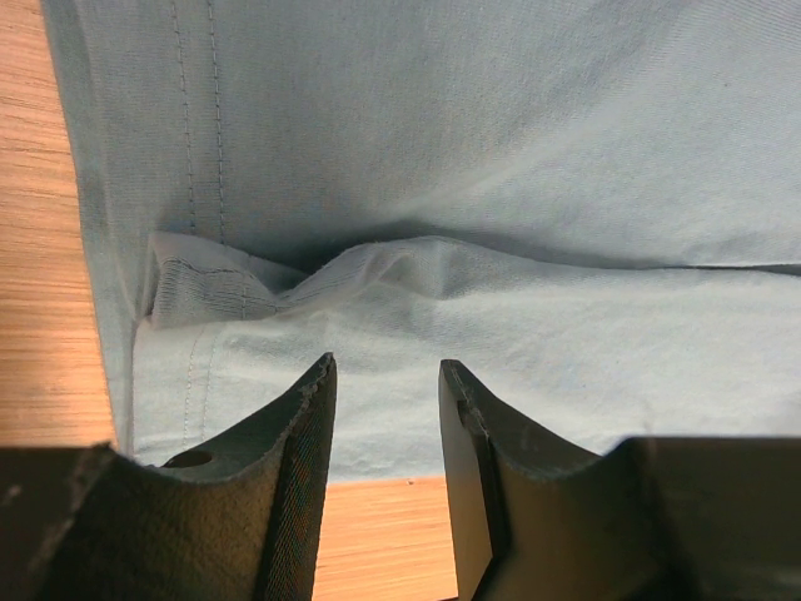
Distance of the cloth at (610, 138) from the gripper fingertips?
=> Roughly 9.0 centimetres
